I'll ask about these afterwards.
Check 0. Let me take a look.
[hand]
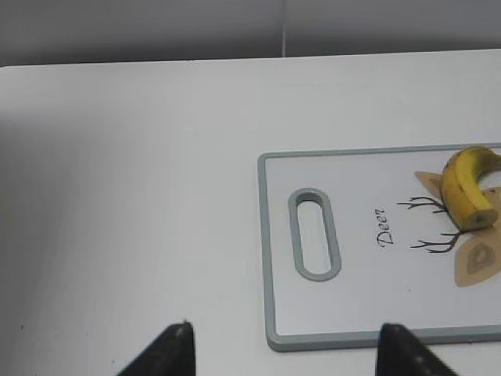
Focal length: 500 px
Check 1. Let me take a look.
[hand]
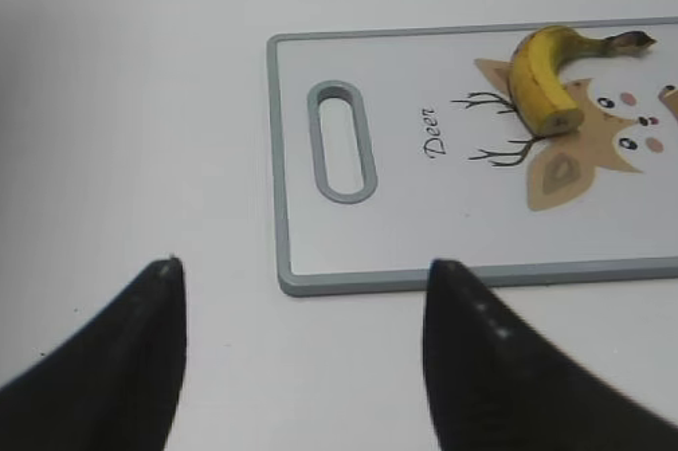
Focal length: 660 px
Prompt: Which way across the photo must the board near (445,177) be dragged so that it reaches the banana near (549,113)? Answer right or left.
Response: Right

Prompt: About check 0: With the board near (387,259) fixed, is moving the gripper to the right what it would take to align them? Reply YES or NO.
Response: YES

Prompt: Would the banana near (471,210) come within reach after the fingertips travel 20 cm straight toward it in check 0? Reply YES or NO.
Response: NO

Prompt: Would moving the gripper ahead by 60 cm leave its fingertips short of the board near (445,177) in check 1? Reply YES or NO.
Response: NO

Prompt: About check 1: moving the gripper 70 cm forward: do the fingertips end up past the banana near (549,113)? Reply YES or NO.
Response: YES

